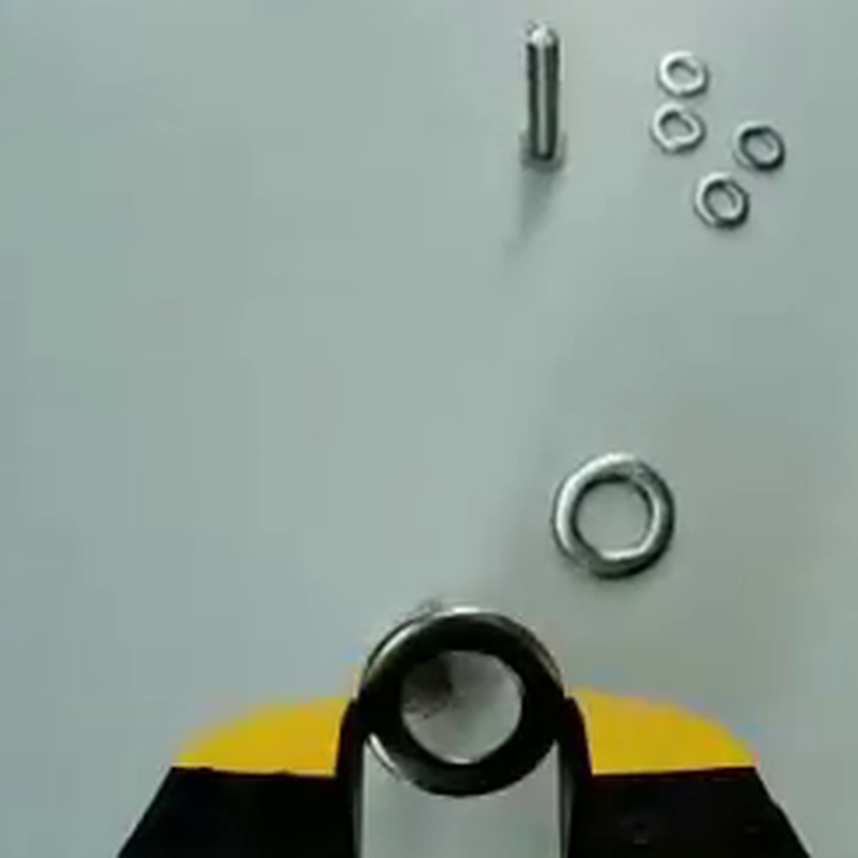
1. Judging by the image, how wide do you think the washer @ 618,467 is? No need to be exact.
4 centimeters
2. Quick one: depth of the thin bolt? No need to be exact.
24 centimeters
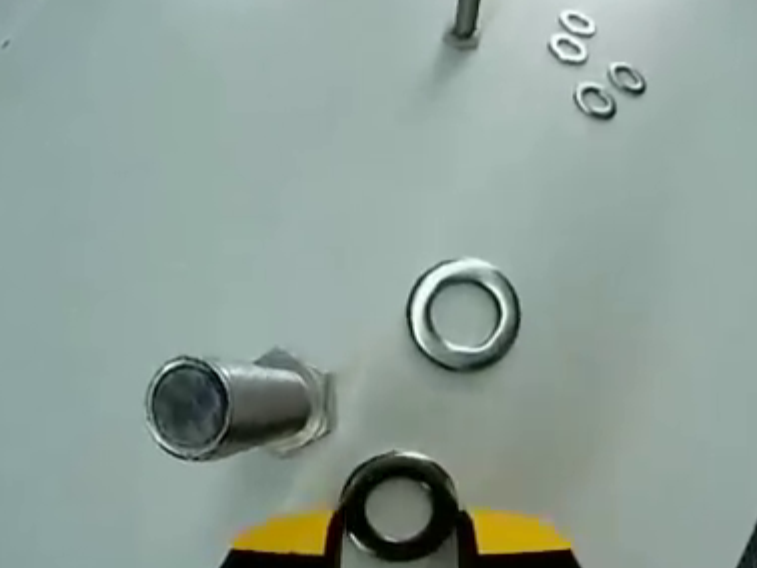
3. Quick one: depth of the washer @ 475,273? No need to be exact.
13 centimeters
